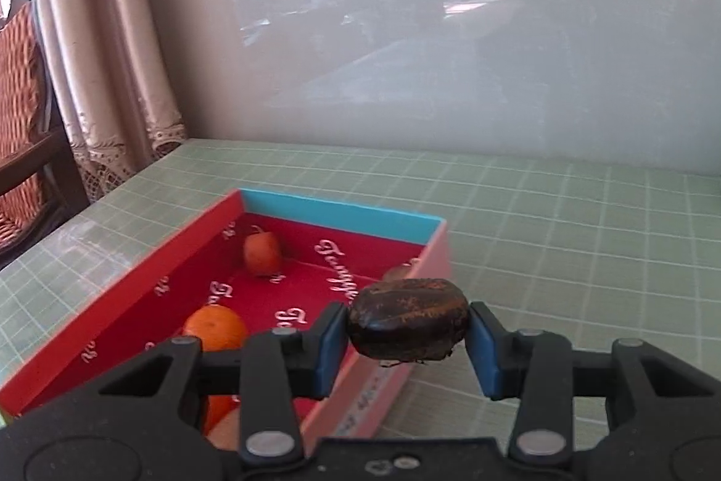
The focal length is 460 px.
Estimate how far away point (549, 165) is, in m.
0.416
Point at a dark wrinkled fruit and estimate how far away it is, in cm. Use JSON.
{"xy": [399, 320], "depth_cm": 11.7}
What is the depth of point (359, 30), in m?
0.493
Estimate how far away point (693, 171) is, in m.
0.391
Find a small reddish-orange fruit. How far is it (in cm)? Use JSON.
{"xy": [262, 250], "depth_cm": 31.0}
